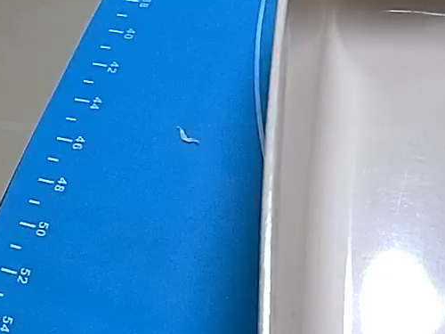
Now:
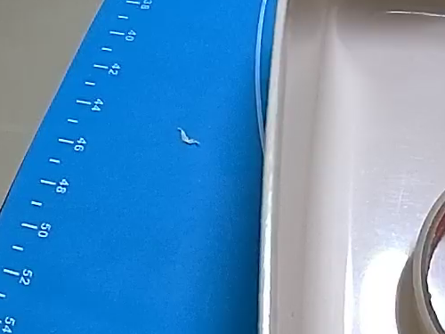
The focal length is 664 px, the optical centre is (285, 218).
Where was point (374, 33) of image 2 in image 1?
[374, 32]
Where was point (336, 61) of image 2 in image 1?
[337, 60]
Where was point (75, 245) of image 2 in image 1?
[74, 244]
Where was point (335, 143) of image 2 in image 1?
[335, 142]
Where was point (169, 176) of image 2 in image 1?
[169, 175]
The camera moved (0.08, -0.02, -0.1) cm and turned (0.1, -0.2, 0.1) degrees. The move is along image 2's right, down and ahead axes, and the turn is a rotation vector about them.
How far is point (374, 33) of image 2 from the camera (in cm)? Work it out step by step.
In image 1: (374, 32)
Lens distortion: too large to triangulate
Depth by eye ≈ 28.1 cm
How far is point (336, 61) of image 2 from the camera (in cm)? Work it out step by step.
In image 1: (337, 60)
Lens distortion: small
Corrected for the turn = (337, 60) rotated by (-0.1, 0.2, -0.1) degrees = (339, 61)
Parallax in x = 339 − 336 = 3 px, too small to triangulate
Depth by eye ≈ 26.9 cm
